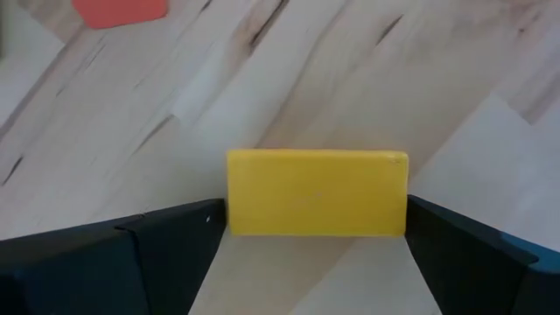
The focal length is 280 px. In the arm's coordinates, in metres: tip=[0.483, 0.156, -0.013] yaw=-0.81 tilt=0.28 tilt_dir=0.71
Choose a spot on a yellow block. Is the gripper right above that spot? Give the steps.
Yellow block: at (317, 192)
Where the gripper would land: (309, 210)
Error right in the picture ≈ 0.000 m
Error up in the picture ≈ 0.011 m
Picture right, in the arm's axes = (cos(yaw), sin(yaw)) = (cos(-0.81), sin(-0.81)) = (0.689, -0.724)
Picture up, in the arm's axes = (-sin(yaw), cos(yaw)) = (0.724, 0.689)
Move = error right * picture right + error up * picture up = 0.000 * (0.689, -0.724) + 0.011 * (0.724, 0.689) = (0.008, 0.008) m
New position = tip + move = (0.483, 0.156) + (0.008, 0.008) = (0.491, 0.164) m
Length of the move = sqrt(0.008^2 + 0.008^2) = 0.011 m
Lined up (within 0.02 m)? 0.011 < 0.02, so yes
